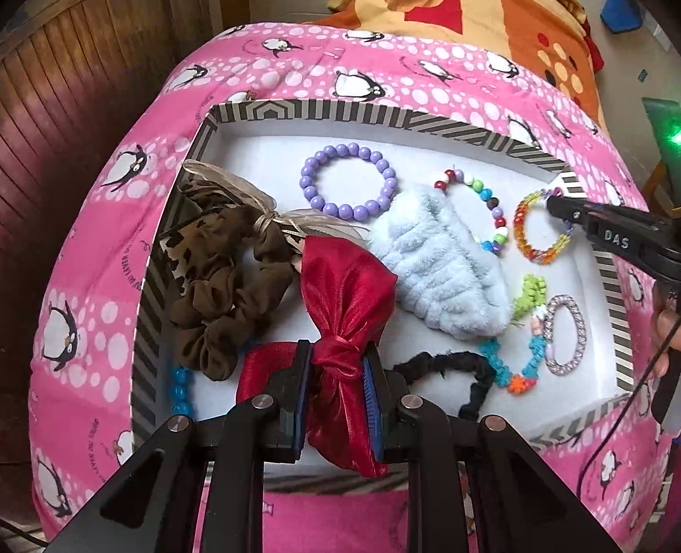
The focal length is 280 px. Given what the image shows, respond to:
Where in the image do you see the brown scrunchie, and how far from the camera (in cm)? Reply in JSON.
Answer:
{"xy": [223, 300], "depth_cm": 11.8}

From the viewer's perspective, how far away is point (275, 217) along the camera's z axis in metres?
0.135

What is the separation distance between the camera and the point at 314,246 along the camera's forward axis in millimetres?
126

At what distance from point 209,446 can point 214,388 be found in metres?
0.070

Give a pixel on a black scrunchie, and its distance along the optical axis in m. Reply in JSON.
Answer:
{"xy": [452, 364], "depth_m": 0.133}

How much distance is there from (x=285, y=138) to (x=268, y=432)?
0.643 ft

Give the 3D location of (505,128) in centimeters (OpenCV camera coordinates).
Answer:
(18.1, -16.3, 23.5)

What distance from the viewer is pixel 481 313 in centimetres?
11.4

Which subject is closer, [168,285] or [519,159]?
[168,285]

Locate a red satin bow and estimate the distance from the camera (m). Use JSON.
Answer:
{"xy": [345, 291], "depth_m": 0.118}

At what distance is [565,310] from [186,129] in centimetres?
34.5

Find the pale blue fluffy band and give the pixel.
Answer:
[441,264]

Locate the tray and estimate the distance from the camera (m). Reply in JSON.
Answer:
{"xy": [385, 119], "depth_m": 0.183}

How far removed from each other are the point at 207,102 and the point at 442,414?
0.278m

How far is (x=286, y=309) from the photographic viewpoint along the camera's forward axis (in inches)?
5.75

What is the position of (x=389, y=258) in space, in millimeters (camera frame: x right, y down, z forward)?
(25, -9, 139)

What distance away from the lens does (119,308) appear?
0.131 m

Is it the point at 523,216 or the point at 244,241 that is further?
the point at 523,216

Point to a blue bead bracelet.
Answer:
(181, 390)

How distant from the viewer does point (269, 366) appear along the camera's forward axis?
114mm

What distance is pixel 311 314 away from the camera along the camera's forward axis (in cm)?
12.1

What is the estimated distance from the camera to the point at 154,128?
0.594 feet

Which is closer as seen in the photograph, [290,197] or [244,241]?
[244,241]
